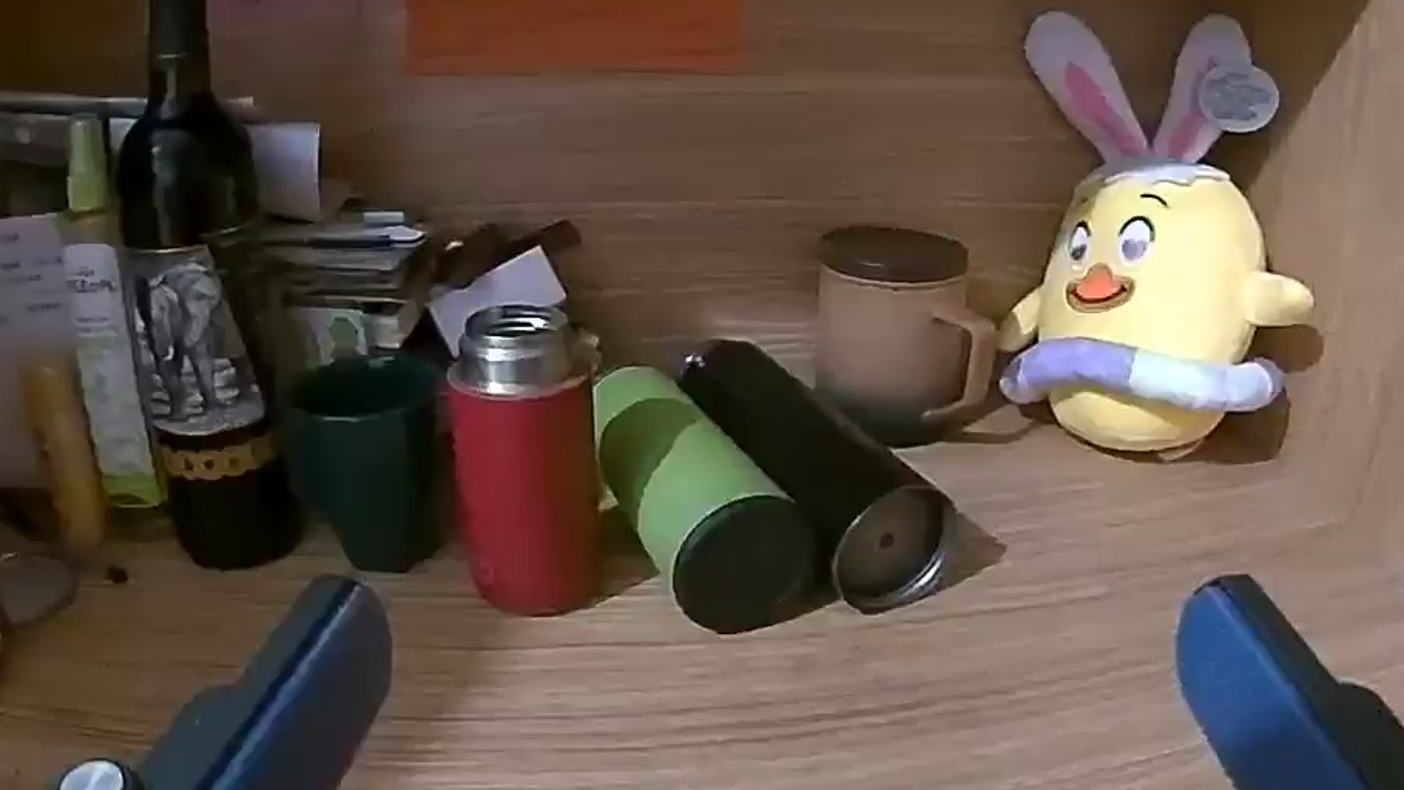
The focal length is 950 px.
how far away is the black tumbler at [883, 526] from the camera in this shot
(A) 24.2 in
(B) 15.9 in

(B)

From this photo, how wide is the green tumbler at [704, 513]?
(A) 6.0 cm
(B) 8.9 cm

(A)

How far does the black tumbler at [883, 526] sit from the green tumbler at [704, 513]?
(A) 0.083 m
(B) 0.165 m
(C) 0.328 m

(A)

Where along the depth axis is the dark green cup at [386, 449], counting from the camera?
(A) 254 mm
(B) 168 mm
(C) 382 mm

(C)

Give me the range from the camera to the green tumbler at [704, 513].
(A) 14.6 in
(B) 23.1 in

(A)

